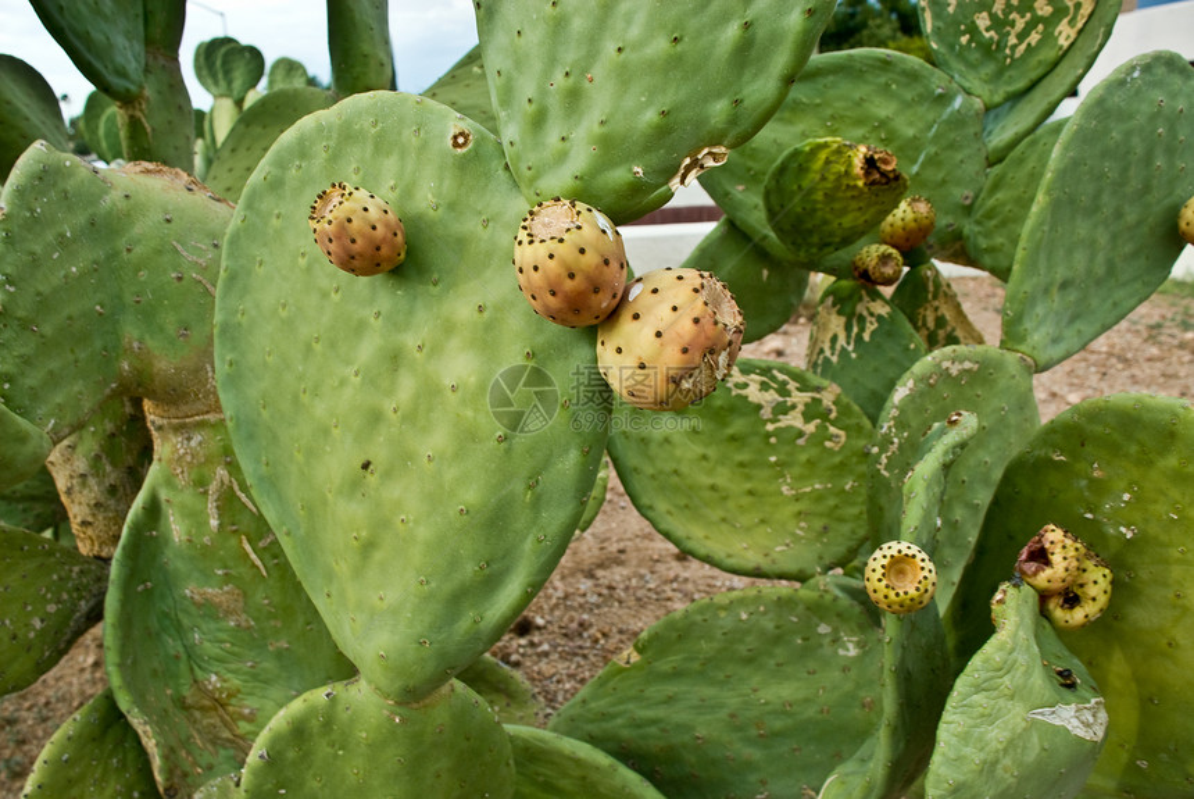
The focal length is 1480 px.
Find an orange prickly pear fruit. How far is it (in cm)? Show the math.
Pixel: (357, 231)
Edge pixels: (315, 198), (400, 263)
Apparent size = √((400 - 315)² + (263 - 198)²) = 107 px
Physical size ≈ 5.7 cm
Depth = focal length × physical size / apparent size = 1480 × 5.7 / 107 = 78.8 cm
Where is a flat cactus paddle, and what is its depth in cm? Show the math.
Pixel: (403, 392)
Edge pixels: (357, 96), (449, 676)
Apparent size = √((449 - 357)² + (676 - 96)²) = 587 px
Physical size ≈ 32.8 cm
Depth = focal length × physical size / apparent size = 1480 × 32.8 / 587 = 82.7 cm
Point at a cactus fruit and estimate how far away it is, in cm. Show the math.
Pixel: (669, 339)
Edge pixels: (614, 389), (726, 288)
Apparent size = √((726 - 614)² + (389 - 288)²) = 151 px
Physical size ≈ 7.5 cm
Depth = focal length × physical size / apparent size = 1480 × 7.5 / 151 = 73.5 cm
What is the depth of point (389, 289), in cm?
83.6
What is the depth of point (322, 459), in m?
0.87
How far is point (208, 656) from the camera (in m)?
1.06
